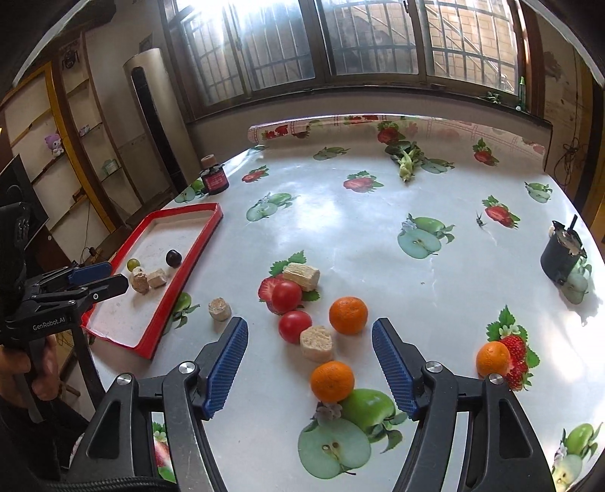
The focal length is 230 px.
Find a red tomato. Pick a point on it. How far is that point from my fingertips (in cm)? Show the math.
Where the fingertips would meet: at (310, 324), depth ~ 12.9 cm
Red tomato: at (295, 321), depth ~ 20.6 cm
Ahead = object depth - fingertip depth = 20.6 - 12.9 = 7.7 cm
Right of the fingertips ~ -1.3 cm
Down from the fingertips ~ 1.9 cm
Total distance = sqrt(ahead**2 + right**2 + down**2) = sqrt(7.7**2 + (-1.3)**2 + 1.9**2) = 8.0 cm
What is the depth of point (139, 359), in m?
0.22
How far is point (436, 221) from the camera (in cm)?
30.4
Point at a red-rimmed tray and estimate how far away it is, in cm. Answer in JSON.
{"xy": [131, 320], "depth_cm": 26.7}
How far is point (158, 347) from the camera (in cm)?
23.5
